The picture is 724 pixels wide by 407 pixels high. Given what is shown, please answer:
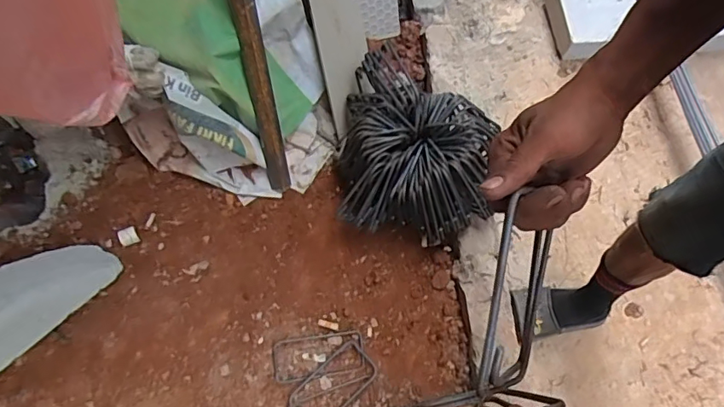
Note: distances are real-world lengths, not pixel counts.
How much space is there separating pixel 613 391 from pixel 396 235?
0.557 m

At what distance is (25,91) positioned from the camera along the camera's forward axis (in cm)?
33.5

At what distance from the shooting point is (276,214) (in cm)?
95.7

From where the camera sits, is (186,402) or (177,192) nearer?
(186,402)

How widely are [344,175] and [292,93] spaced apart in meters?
0.181

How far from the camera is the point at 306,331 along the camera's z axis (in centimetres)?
86.5

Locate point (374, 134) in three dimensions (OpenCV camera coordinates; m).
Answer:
(0.023, -0.114, 0.842)

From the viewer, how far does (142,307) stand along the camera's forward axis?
87.7 cm

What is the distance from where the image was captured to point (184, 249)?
934 mm

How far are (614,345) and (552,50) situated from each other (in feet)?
2.478

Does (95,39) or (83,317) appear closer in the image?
(95,39)

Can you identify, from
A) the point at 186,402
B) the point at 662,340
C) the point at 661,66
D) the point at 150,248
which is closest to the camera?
the point at 661,66

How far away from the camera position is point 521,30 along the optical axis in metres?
1.345

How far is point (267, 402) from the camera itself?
2.712 ft

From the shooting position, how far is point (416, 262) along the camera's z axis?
93.5cm

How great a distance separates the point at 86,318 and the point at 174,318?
0.160 meters

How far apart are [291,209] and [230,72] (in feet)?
0.872

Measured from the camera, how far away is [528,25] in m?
1.355

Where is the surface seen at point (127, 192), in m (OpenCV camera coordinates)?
(-0.453, -0.020, 1.000)

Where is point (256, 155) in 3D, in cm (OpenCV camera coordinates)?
(-19.3, -8.7, 94.0)

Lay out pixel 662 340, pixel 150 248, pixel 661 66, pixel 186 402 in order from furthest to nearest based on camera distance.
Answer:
pixel 662 340, pixel 150 248, pixel 186 402, pixel 661 66

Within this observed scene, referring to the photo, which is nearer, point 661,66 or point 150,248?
point 661,66

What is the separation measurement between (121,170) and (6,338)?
361mm
